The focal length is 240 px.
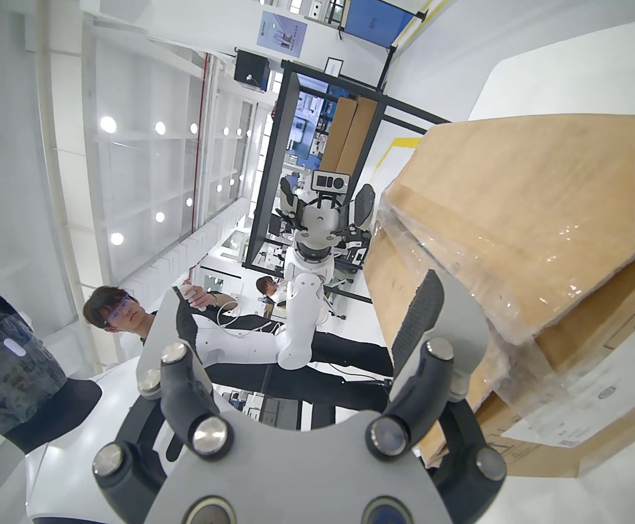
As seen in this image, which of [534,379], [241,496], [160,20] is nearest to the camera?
[241,496]

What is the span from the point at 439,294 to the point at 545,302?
0.255ft

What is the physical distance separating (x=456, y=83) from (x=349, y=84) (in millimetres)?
1519

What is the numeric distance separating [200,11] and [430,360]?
4975mm

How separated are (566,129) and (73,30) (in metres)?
4.74

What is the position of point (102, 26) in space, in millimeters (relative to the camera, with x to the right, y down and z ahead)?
(-2846, -3237, 2838)

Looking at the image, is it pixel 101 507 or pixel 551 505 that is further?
pixel 101 507

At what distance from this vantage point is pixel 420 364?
72mm

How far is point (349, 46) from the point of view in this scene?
357.7 centimetres

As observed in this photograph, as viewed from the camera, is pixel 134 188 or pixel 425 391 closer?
pixel 425 391

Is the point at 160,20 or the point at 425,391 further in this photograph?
the point at 160,20

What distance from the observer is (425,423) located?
61 mm

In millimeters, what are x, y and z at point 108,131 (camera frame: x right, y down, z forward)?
(-3027, -1955, 3396)

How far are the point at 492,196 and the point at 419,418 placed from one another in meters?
0.18

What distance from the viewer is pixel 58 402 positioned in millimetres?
355

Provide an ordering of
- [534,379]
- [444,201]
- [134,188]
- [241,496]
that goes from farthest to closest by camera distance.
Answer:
[134,188] → [444,201] → [534,379] → [241,496]

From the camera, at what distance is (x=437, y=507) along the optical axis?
4.6 cm

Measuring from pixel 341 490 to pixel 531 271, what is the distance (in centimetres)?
14.5

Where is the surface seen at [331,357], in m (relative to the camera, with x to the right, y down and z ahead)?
(0.086, 0.430, 1.088)

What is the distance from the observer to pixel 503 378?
0.404 ft

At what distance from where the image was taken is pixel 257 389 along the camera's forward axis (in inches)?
38.13

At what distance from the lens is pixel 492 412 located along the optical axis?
0.14 m

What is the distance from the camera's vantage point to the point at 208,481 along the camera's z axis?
51 millimetres
